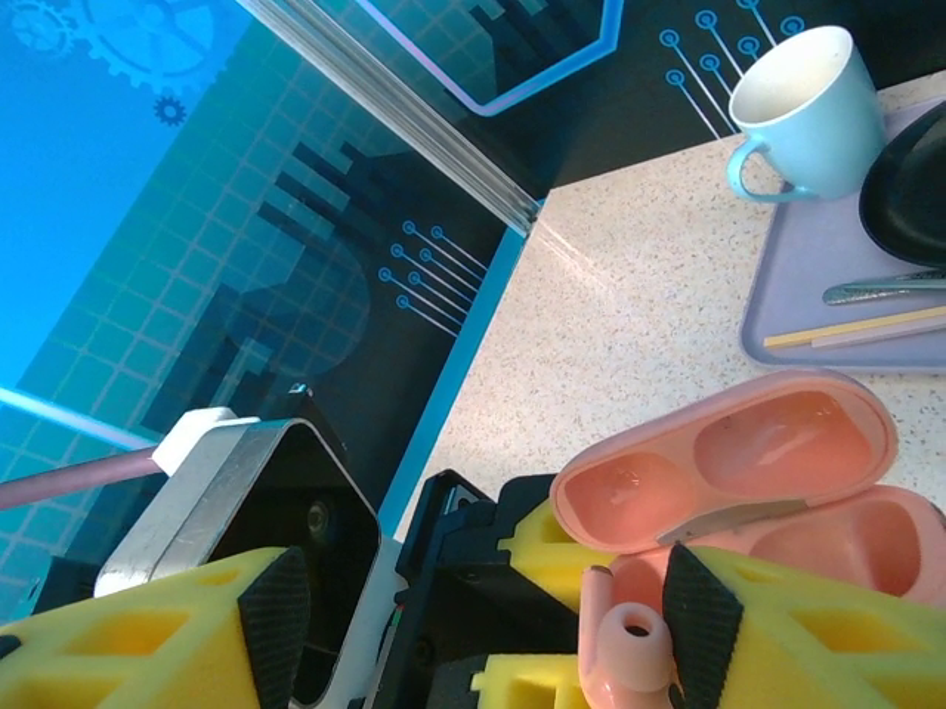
Operator: Would cropping away the left half of the photo leave the part of the case at (872, 539) in it?
Robot: yes
Operator: Which half of a non-mirrored copy of this photo contains the part of the case at (872, 539), left or right?
Robot: right
Operator: To slide the lilac tray at (798, 316) toward the centre of the photo, which side of it should you push on, right or left?
Robot: right
